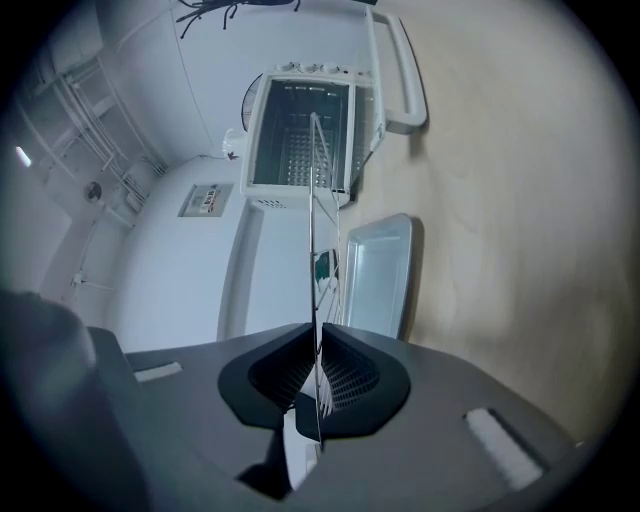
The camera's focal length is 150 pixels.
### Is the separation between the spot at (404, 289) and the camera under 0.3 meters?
yes

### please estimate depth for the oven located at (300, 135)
511 millimeters

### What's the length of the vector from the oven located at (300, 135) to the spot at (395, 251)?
594 millimeters

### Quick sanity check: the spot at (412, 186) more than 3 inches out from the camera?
yes

